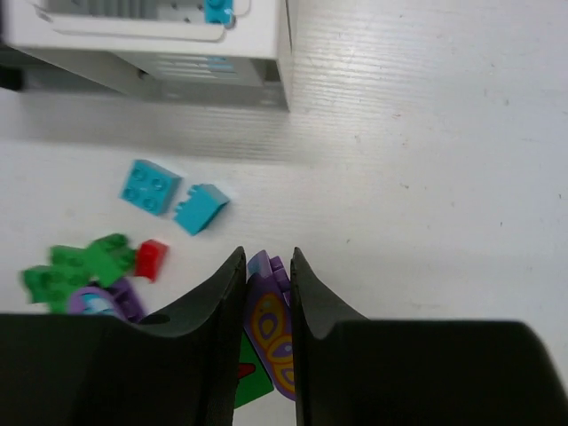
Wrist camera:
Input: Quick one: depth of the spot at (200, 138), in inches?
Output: 10.4 in.
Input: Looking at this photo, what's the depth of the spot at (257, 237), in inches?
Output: 10.8 in.
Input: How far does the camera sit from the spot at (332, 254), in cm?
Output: 27.1 cm.
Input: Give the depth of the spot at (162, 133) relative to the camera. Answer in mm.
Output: 267 mm.
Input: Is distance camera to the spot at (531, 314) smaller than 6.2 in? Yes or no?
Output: No.
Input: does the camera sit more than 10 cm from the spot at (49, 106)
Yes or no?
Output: Yes.
